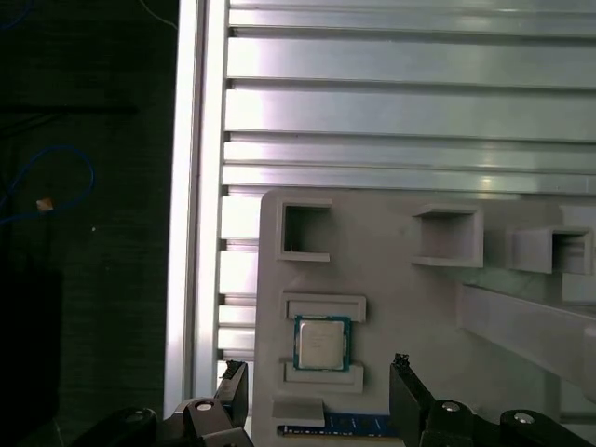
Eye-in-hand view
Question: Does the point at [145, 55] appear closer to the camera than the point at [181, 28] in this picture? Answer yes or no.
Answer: no

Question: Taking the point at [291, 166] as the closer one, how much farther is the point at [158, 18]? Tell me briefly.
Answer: Roughly 86.8 centimeters.

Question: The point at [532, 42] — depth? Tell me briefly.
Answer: Around 27.4 centimeters.

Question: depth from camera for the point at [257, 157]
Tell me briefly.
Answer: About 27.3 centimeters.

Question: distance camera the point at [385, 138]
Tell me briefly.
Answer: Roughly 27.3 centimeters from the viewpoint.

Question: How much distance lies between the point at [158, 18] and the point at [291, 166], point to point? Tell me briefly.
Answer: Around 114.6 centimeters.

